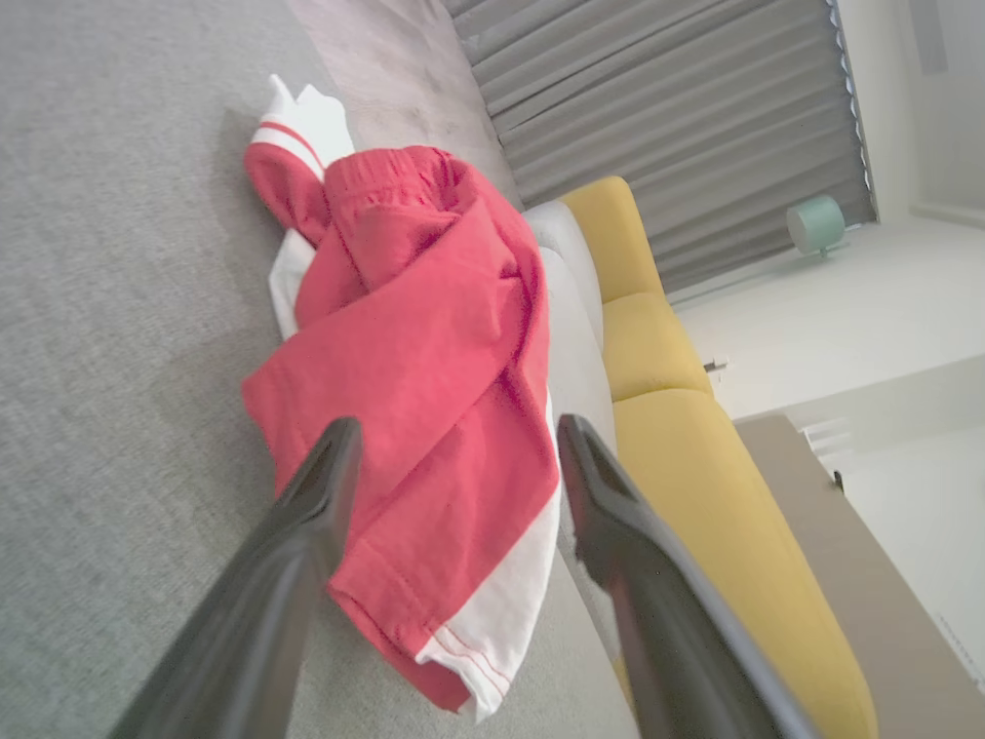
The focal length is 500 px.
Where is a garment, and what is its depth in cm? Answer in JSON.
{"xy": [417, 350], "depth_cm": 16.2}
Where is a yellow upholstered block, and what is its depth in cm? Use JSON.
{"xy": [685, 460], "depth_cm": 127.9}
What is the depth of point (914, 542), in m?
1.42
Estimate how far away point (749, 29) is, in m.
2.84
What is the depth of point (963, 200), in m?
2.69
